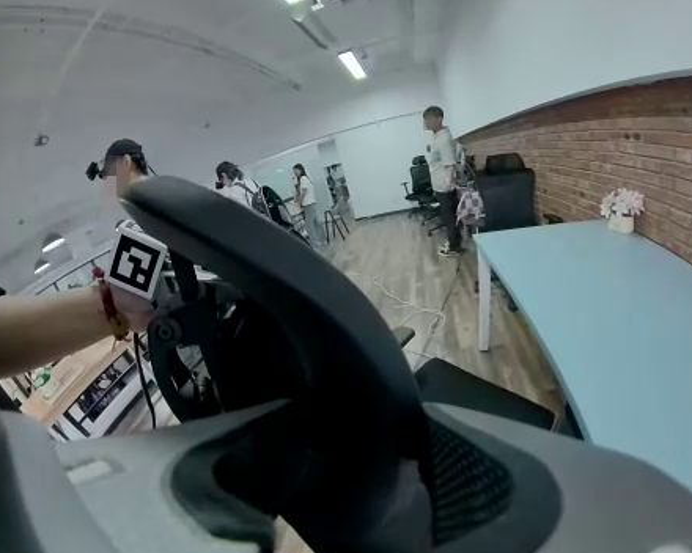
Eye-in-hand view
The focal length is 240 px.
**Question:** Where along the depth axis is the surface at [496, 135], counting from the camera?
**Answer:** The depth is 2.35 m.

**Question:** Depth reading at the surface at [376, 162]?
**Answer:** The depth is 5.45 m.

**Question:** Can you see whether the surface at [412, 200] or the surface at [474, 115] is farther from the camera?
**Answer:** Probably the surface at [412, 200].

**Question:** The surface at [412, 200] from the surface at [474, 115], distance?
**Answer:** Roughly 2.50 m in a straight line.

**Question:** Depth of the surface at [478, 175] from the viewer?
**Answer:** That's 1.92 m.

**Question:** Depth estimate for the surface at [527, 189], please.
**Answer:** 1.72 m, roughly.

